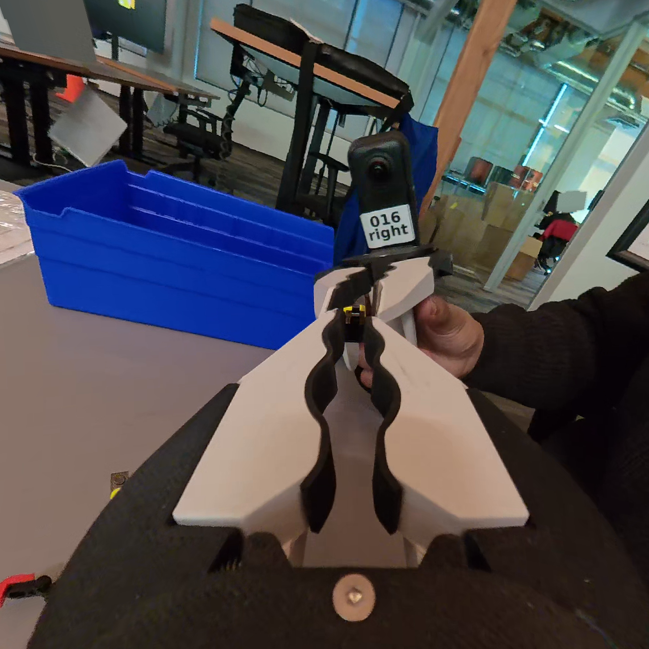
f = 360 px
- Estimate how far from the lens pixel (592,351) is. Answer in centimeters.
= 33.9
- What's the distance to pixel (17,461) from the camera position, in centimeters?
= 23.0
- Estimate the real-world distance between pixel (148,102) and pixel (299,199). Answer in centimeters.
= 372.9
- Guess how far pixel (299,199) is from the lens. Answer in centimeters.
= 210.0
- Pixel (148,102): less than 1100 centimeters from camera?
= yes
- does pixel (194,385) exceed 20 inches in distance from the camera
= no
